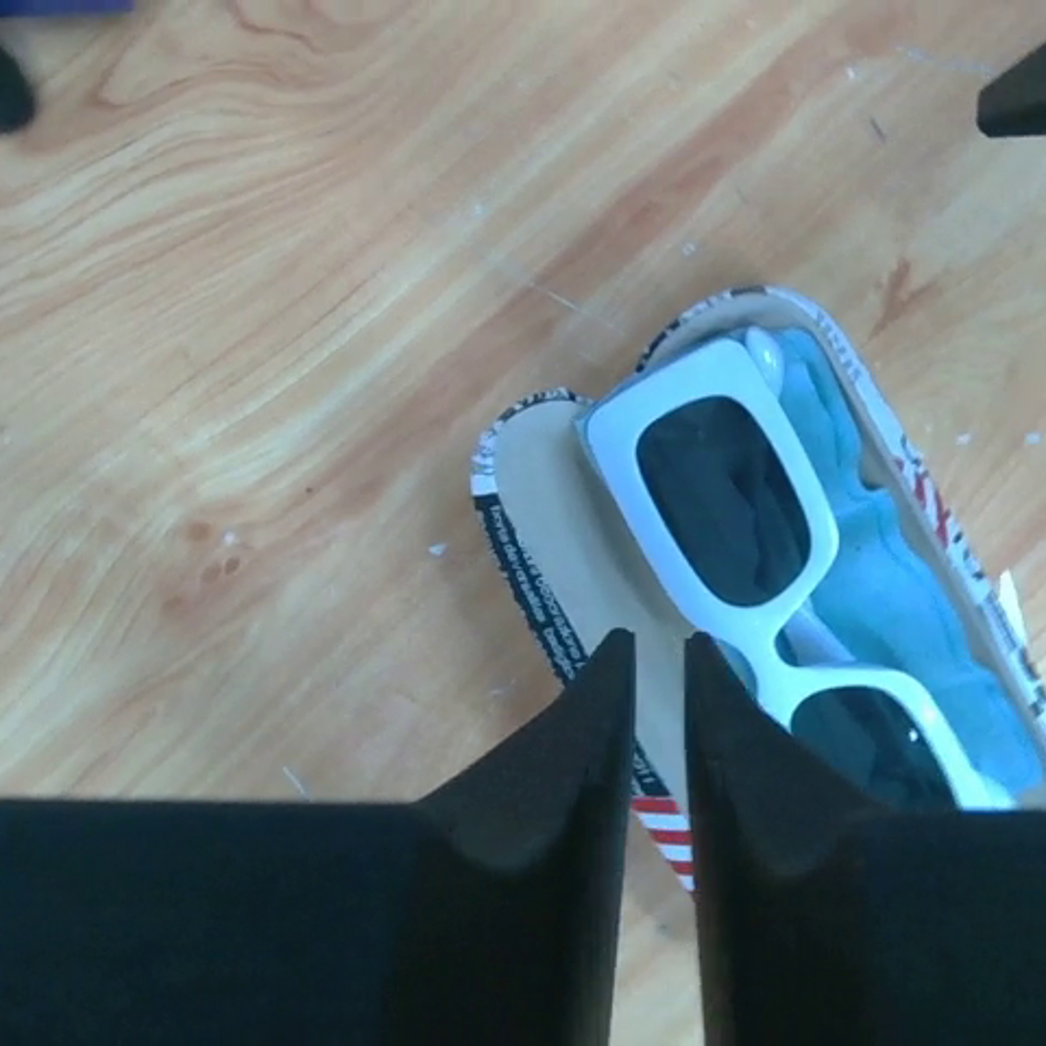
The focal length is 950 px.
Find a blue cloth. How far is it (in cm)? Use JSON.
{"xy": [881, 604], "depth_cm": 22.2}
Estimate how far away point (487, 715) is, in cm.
24.4
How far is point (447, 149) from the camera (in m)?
0.244
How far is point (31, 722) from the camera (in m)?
0.227
